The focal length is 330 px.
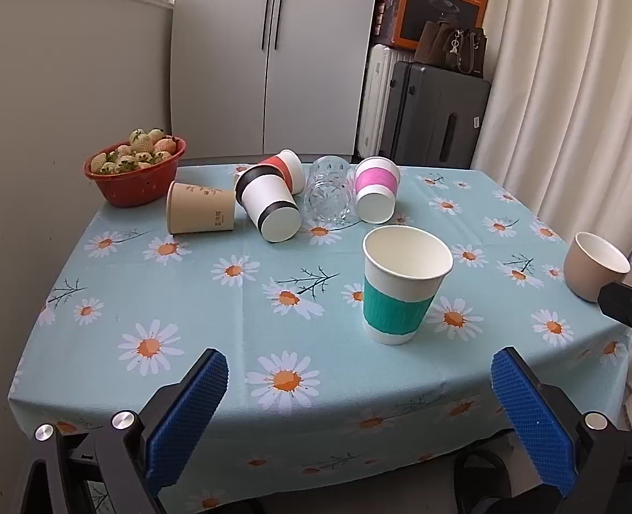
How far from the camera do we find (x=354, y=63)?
1.492 m

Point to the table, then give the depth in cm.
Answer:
[146,309], 31.1 cm

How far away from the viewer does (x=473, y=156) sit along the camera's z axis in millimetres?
1328

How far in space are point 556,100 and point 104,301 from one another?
4.429ft

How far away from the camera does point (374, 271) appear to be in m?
0.250

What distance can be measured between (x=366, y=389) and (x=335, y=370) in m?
0.032

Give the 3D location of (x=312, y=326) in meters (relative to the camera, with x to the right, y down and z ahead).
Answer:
(-0.004, 0.066, 0.310)

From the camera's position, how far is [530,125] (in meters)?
0.980

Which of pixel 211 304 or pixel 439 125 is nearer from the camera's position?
pixel 211 304

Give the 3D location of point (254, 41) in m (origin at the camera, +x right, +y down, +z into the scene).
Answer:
(-0.338, -1.048, 1.359)

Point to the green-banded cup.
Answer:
(406, 286)

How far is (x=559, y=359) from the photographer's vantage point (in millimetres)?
288

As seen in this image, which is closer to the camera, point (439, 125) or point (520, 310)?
point (520, 310)

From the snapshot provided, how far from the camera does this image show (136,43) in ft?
3.144

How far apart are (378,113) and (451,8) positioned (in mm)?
653

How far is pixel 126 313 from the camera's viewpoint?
0.991ft

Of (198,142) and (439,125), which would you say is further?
(198,142)

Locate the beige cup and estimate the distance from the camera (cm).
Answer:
(593, 265), 31.2 cm

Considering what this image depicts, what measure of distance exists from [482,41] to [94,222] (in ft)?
5.013

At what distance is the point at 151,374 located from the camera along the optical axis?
0.820 feet
